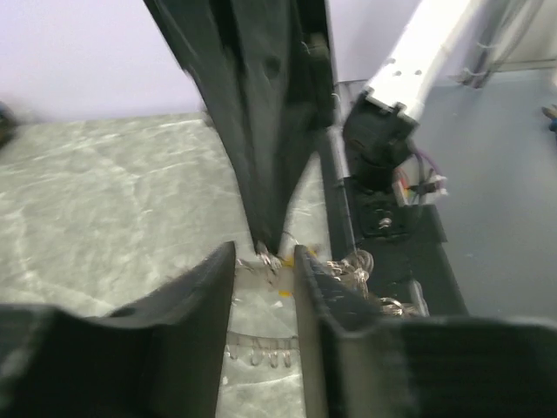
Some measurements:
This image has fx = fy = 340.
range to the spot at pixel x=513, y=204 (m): 0.489
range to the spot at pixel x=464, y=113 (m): 0.626
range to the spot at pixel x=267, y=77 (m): 0.134
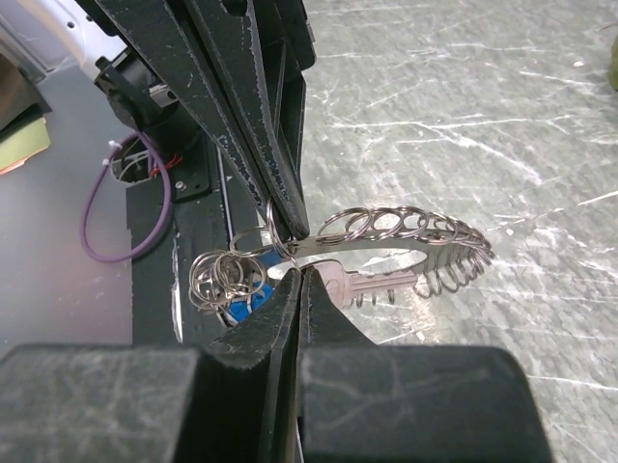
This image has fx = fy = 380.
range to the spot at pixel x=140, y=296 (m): 0.423
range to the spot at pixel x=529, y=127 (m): 0.438
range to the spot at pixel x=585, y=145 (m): 0.415
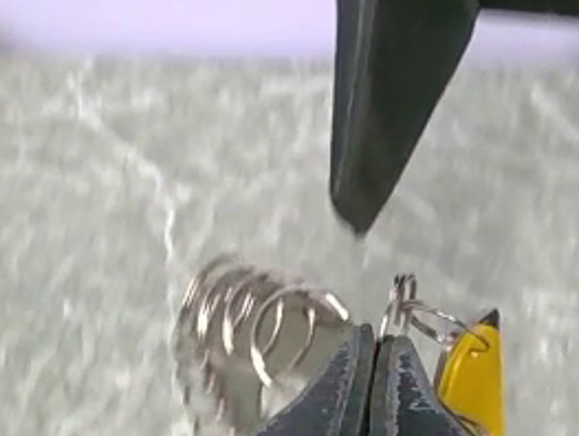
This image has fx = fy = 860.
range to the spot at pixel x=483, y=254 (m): 0.531
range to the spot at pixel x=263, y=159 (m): 0.650
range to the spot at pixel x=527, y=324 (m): 0.480
